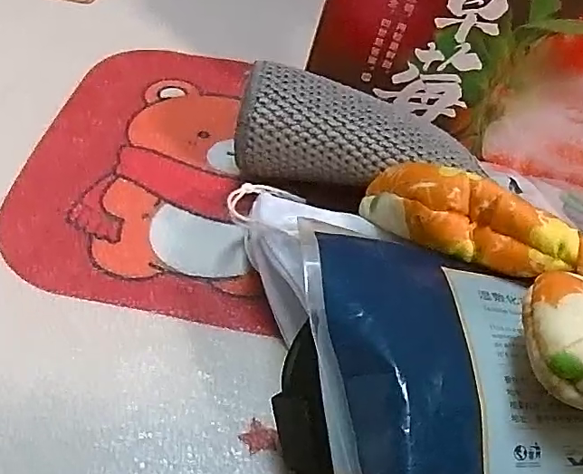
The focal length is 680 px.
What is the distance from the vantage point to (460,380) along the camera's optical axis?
0.139 m

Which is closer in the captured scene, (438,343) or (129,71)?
(438,343)

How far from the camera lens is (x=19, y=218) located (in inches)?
9.59

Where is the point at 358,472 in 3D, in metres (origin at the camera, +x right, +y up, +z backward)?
(0.014, -0.050, -0.139)

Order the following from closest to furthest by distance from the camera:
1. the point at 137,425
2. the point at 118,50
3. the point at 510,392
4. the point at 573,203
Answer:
1. the point at 510,392
2. the point at 137,425
3. the point at 573,203
4. the point at 118,50

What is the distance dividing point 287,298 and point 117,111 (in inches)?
5.63

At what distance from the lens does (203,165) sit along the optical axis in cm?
28.5

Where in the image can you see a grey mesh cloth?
(314, 125)

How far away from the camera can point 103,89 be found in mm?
312

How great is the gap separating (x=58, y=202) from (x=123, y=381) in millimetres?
85

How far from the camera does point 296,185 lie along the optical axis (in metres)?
0.272

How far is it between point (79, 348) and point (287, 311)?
0.069 metres

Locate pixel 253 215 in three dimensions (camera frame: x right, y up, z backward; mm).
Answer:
(-13, 8, -232)

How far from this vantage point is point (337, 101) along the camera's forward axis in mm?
260

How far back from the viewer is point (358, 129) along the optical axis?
256mm

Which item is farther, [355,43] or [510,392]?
[355,43]

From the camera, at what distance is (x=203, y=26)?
37.4 cm

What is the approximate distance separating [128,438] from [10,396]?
0.131ft
